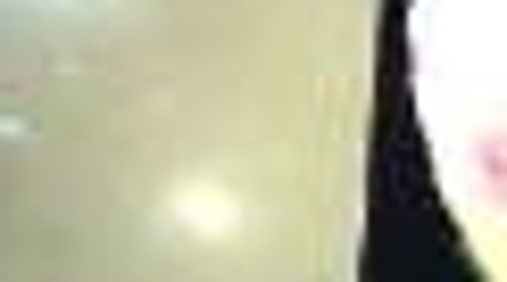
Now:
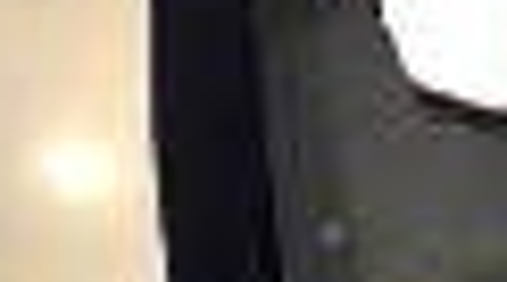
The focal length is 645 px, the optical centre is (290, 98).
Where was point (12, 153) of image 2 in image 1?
[149, 194]
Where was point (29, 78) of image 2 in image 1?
[174, 126]
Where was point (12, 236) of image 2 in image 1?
out of view
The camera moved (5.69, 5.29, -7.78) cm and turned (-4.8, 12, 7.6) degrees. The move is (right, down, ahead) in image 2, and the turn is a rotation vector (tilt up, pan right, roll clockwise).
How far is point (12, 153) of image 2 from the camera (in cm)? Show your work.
Match in image 1: (149, 194)
Lens distortion: too large to triangulate
Depth ≈ 160.0 cm
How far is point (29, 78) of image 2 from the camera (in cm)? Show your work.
Match in image 1: (174, 126)
Lens distortion: too large to triangulate
Depth ≈ 164.8 cm
